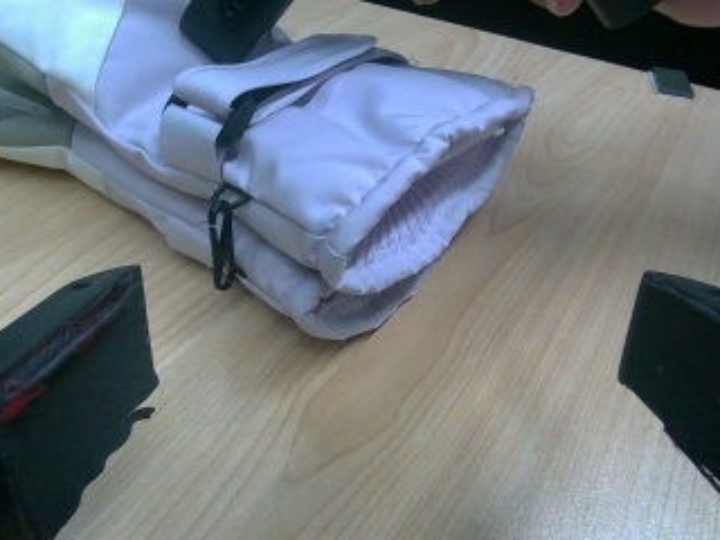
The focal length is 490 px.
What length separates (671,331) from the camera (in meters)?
0.081

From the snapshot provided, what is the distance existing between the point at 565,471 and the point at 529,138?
19.2 centimetres

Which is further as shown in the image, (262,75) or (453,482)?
(262,75)

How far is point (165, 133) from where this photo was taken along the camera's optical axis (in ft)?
0.484

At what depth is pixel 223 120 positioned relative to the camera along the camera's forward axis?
13.9 centimetres

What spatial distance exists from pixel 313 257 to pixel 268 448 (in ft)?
0.172

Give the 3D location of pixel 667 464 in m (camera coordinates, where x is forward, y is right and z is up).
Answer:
(0.136, 0.084, -0.053)

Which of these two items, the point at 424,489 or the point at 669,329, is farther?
the point at 424,489

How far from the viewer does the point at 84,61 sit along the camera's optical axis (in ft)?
0.514

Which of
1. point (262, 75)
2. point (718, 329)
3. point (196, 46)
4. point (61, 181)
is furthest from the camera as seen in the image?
point (61, 181)

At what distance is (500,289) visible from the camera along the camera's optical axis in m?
0.182

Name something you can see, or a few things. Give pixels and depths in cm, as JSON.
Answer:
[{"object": "open cuff", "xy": [426, 214], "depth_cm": 16.6}, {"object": "small clip", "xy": [226, 237], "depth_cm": 14.2}]

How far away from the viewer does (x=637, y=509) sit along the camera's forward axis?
126 millimetres

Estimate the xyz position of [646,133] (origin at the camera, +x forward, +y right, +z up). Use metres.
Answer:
(0.283, 0.163, 0.078)

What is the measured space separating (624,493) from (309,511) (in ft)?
0.267

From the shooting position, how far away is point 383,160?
0.451ft

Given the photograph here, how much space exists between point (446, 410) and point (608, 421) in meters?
0.047

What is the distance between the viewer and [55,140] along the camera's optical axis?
192 mm
